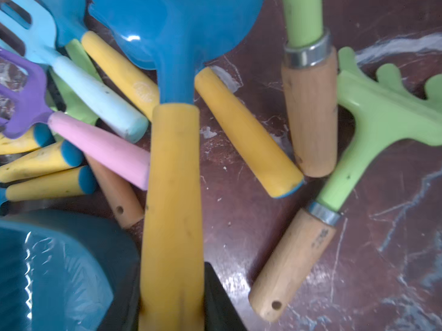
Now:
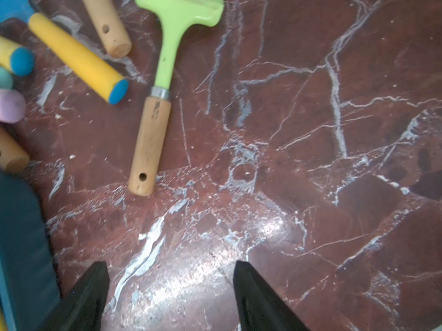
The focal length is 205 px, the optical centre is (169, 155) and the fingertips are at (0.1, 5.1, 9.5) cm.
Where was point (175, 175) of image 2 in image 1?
[307, 302]
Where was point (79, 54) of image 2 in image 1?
[256, 138]
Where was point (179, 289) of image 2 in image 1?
out of view
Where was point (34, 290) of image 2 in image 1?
out of view
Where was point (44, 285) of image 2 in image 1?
out of view
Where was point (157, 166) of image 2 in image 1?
[294, 293]
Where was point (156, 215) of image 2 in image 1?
out of view
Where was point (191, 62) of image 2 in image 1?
[379, 180]
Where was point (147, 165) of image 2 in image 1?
[286, 294]
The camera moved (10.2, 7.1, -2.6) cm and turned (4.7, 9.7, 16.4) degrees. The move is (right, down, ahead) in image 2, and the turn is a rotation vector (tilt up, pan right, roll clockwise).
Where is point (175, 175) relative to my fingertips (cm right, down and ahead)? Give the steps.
Match in image 1: (307, 302)
Lens distortion: small
Without the rotation = (307, 302) rotated by (-4.7, -9.7, -16.4) degrees = (302, 272)
Disparity in x = 302 - 175 = 127 px
Pixels from centre = 302 - 169 = 133 px
Depth = (focal length × move right - pixels from centre × move ahead) / disparity = (205 × 10.2 - 133 × (-2.6)) / 127 = (2091 - (-345.8)) / 127 = 2436.8 / 127 = 19.2 cm
Right of the camera = (x - centre x) × depth / focal length = (175 - 169) × 19.2 / 205 = 0.6 cm
Down from the camera = (y - centre y) × depth / focal length = (175 - 155) × 19.2 / 205 = 1.9 cm
Offset = (right, down, depth) - fingertips = (0.6, 1.9, 19.2) - (0.1, 5.1, 9.5) = (0.5, -3.2, 9.7) cm
Between the fingers? no
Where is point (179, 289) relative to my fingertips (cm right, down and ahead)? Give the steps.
Match in image 1: out of view, so can't triangulate
Depth by eye ≈ 19.7 cm
Right of the camera ≈ 1.0 cm
Down from the camera ≈ 12.1 cm
Offset = (right, down, depth) - fingertips = (1.0, 12.1, 19.7) - (0.1, 5.1, 9.5) = (0.9, 7.0, 10.2) cm
Between the fingers? no
